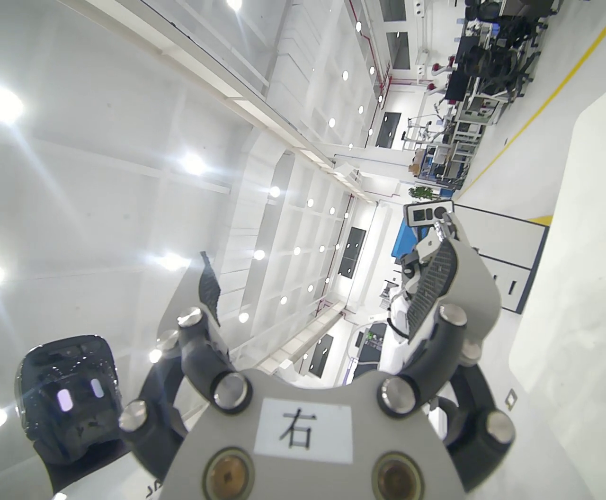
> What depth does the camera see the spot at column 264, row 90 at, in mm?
Approximately 4648 mm
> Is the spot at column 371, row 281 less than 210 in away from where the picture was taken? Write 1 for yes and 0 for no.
0
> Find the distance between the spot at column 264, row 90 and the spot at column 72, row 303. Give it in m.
Approximately 5.122 m
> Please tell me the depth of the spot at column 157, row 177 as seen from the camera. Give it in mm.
Approximately 3573 mm
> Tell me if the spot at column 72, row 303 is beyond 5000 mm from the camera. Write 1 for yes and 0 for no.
0
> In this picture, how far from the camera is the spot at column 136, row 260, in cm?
Approximately 360.4 cm
